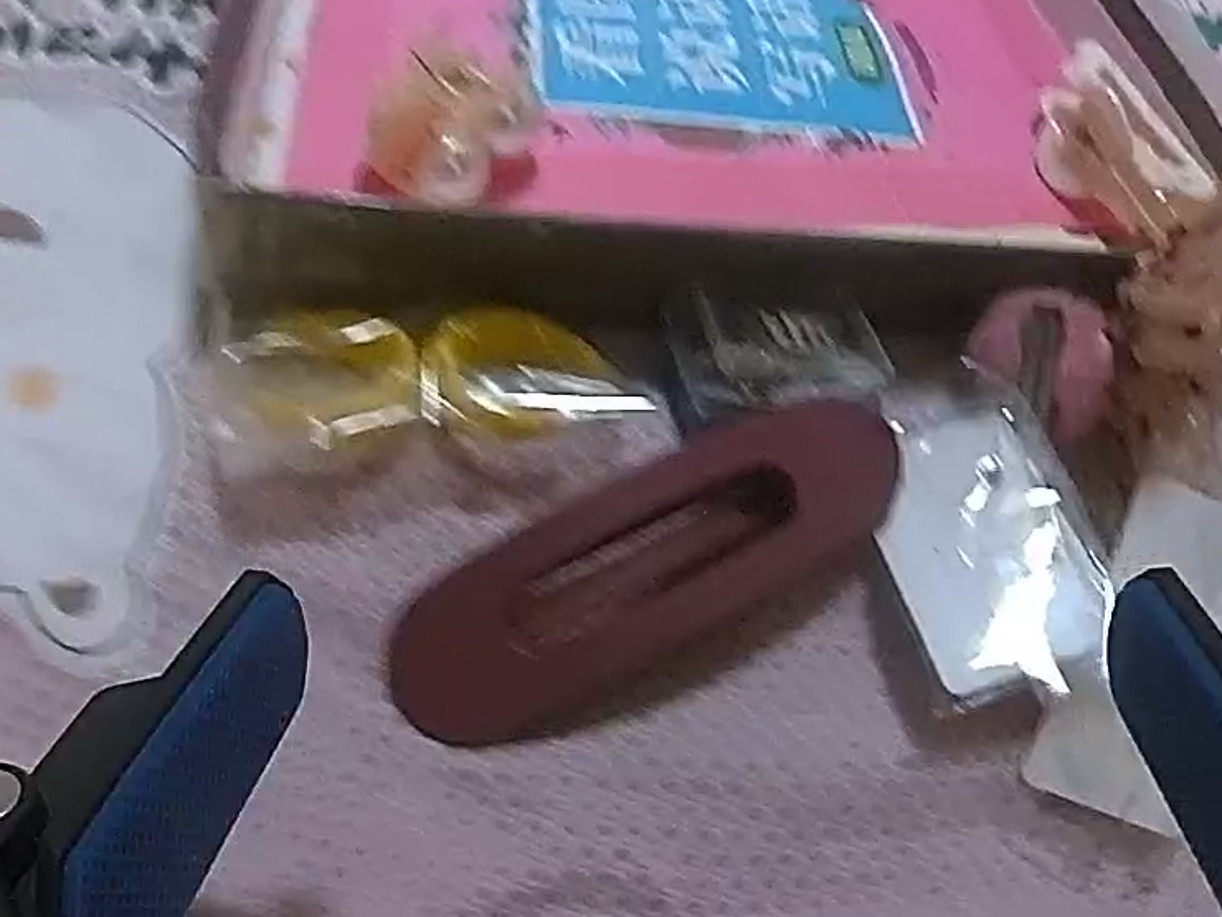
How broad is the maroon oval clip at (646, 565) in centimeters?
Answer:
3.2 cm
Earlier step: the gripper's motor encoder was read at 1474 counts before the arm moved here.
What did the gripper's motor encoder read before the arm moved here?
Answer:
The gripper's motor encoder read 1474 counts.
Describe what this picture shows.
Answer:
A blurry close-up shows a maroon oval clip lying on a pale pink textured cloth between two dark blue gripper fingers, with a pink box, yellow items in clear wrapping and other small things around it.
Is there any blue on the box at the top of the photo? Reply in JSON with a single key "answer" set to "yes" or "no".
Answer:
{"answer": "yes"}
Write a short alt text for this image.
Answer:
A gripper hovers over a maroon clip and assorted small items on a pink cloth.
